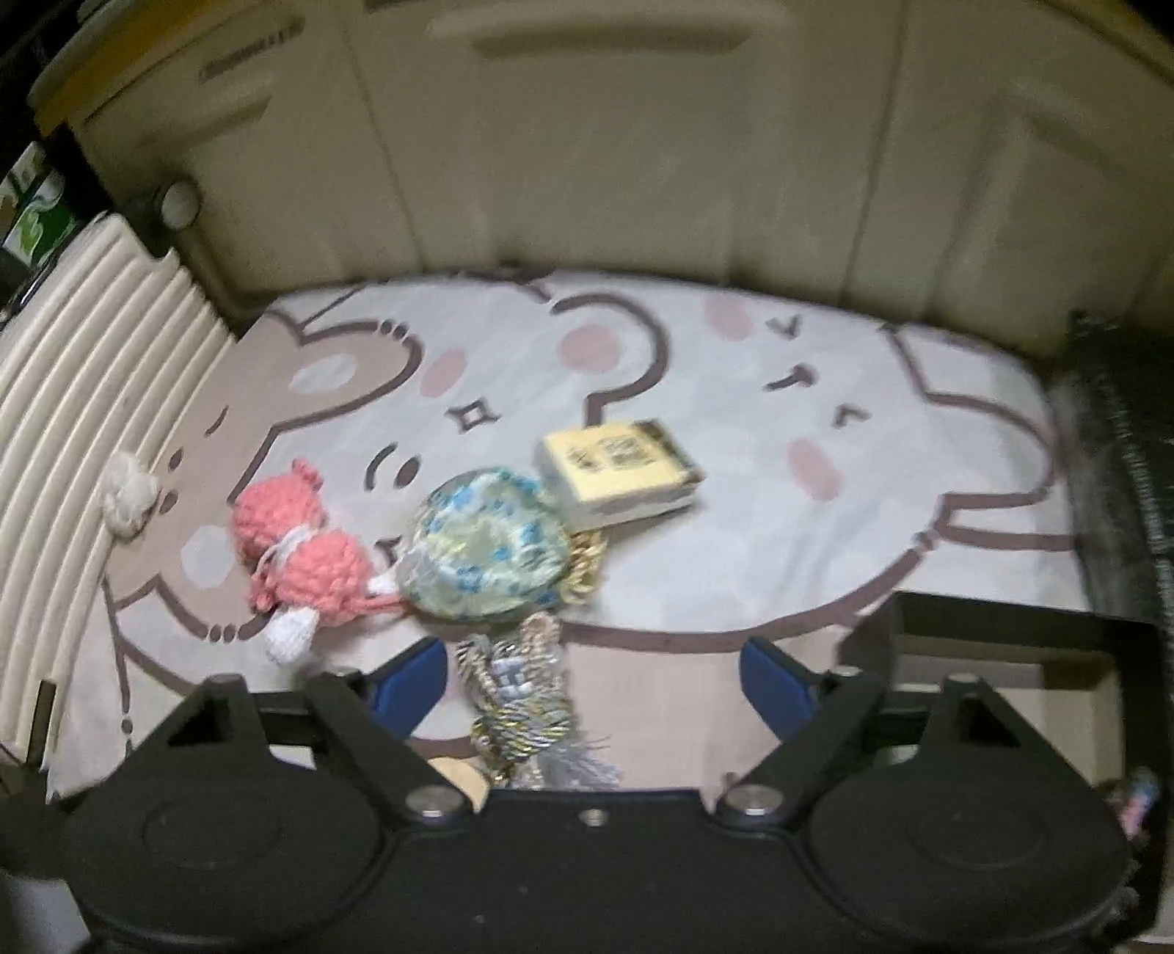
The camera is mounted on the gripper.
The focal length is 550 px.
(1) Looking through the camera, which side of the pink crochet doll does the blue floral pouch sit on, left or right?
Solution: right
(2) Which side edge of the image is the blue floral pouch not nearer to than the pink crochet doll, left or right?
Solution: left
